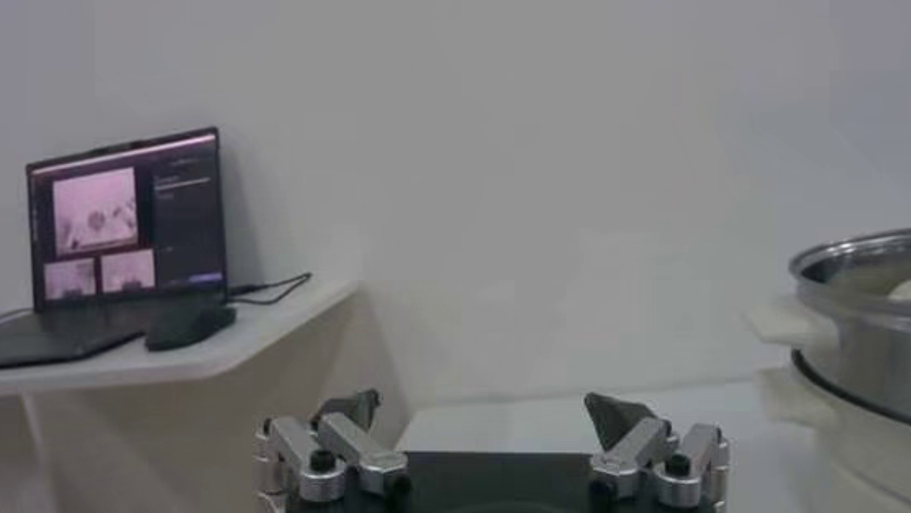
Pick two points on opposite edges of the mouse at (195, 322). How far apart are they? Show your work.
Actual span ≈ 9.5 cm
Edge pixels: (147, 336), (235, 311)
Span in pixels = √((235 - 147)² + (336 - 311)²) = 91 px
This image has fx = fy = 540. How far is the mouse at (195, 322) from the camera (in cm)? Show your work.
Depth = focal length × actual span / span in pixels = 540 × 9.5 / 91 = 56.4 cm
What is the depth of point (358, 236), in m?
0.813
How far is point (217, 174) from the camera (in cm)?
79.6
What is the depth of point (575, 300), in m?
0.760
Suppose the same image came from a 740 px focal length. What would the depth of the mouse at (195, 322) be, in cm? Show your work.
Depth = focal length × actual span / span in pixels = 740 × 9.5 / 91 = 77.3 cm
